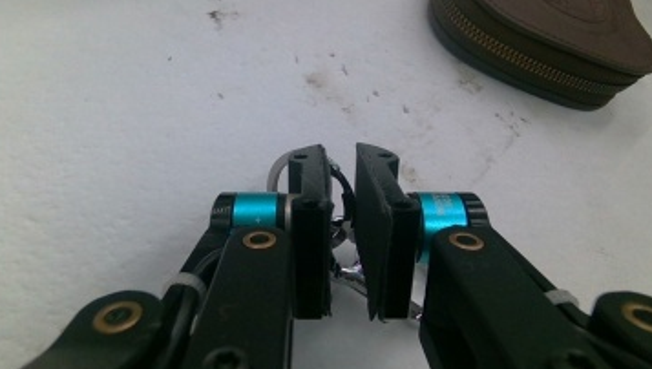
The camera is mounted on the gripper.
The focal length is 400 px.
Q: The spot at [179, 15] is how far from the camera? Measure in cm.
A: 15.8 cm
Q: Estimate the distance that separates the spot at [534, 2] and the brown leather pouch at [548, 26]. Measure in cm.
A: 1.6 cm
Q: depth of the brown leather pouch at [548, 26]
Measure in cm.
A: 17.8 cm
Q: Tell which is farther away: the spot at [243, 203] or the spot at [557, 156].
A: the spot at [557, 156]
